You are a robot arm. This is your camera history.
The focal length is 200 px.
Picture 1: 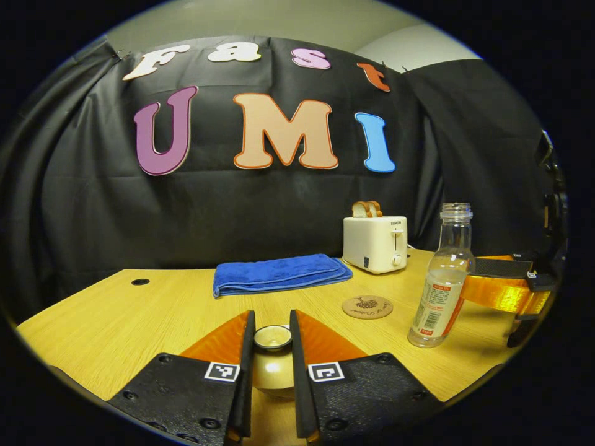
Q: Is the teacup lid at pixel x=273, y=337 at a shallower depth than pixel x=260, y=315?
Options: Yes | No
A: Yes
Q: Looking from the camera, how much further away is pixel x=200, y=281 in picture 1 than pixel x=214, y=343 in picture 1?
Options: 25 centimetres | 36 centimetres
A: 36 centimetres
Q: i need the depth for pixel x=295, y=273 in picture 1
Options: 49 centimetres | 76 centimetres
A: 49 centimetres
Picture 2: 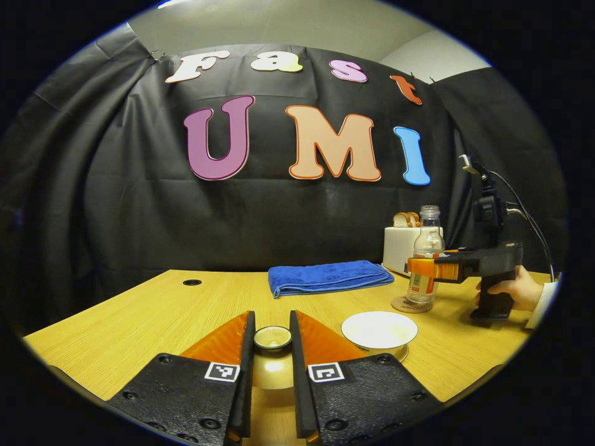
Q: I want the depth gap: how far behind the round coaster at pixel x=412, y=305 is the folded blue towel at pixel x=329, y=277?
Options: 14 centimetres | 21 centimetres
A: 21 centimetres
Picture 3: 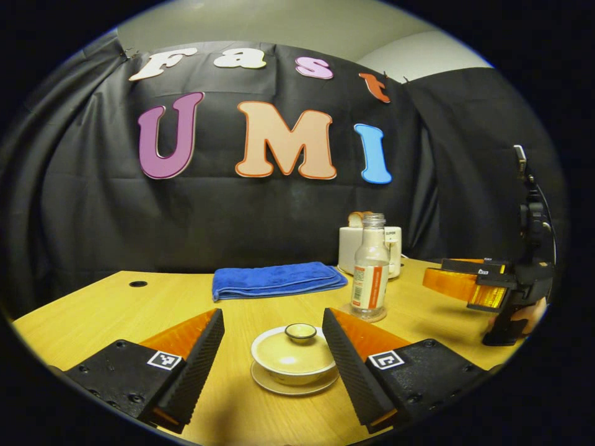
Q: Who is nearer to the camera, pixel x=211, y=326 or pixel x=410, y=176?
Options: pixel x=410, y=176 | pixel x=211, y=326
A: pixel x=211, y=326
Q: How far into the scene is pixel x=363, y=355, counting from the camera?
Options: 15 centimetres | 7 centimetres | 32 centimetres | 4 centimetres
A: 7 centimetres
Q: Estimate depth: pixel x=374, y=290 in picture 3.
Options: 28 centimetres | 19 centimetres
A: 28 centimetres
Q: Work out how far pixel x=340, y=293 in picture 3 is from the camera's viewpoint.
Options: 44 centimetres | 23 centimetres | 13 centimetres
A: 44 centimetres
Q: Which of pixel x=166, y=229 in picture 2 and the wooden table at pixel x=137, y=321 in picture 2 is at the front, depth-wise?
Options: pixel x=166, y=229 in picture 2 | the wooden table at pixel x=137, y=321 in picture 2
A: the wooden table at pixel x=137, y=321 in picture 2
